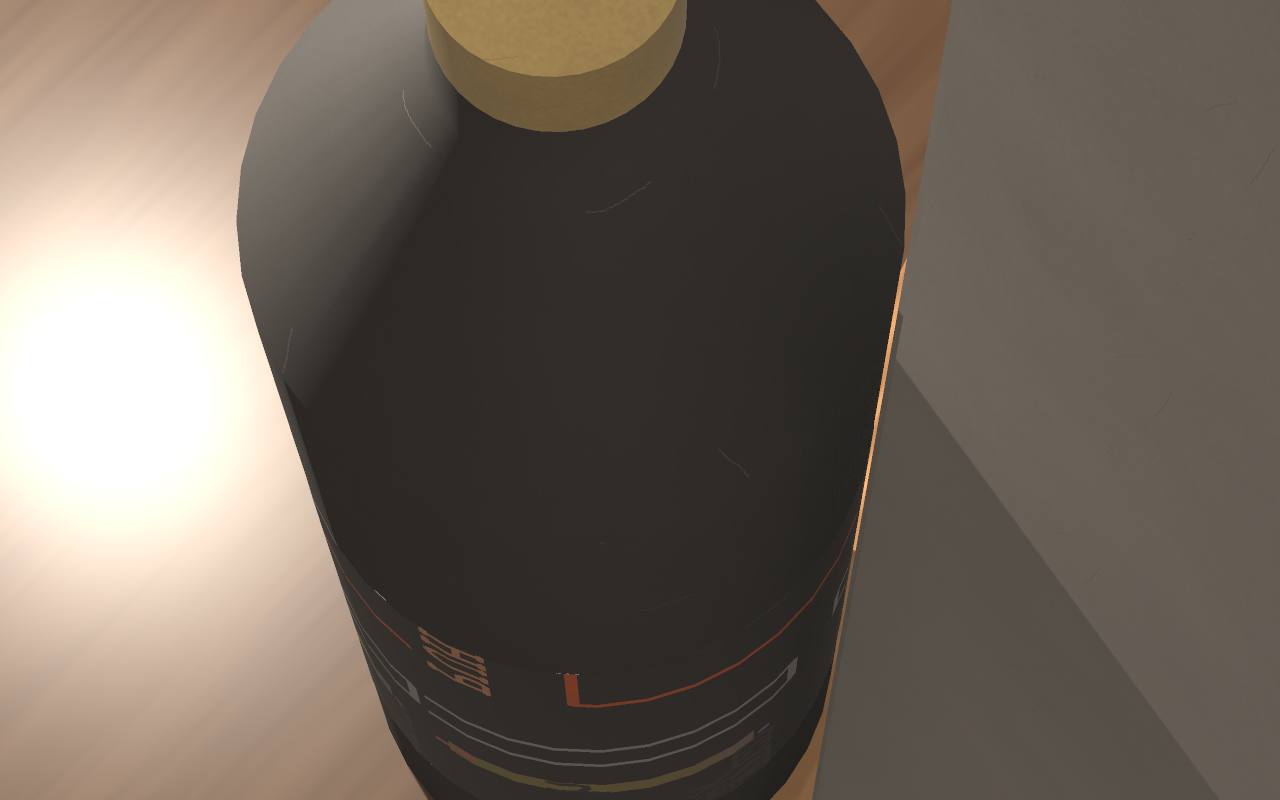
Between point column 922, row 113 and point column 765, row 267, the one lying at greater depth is point column 922, row 113.
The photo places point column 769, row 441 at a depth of forty-six centimetres.
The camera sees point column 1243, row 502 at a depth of thirty-three centimetres.
